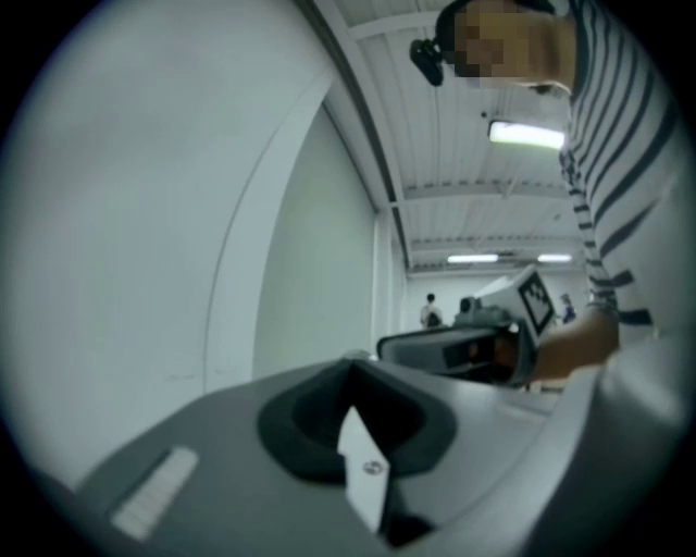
the point at <295, 314> distance from viewpoint (inches)	24.1
the point at <448, 238> depth (from camera) (inches)	118.7
farther target (the point at <401, 165>, the point at <212, 207>)	point at <401, 165>
camera-nearest of the point at <263, 311> and the point at <260, 236>	point at <260, 236>
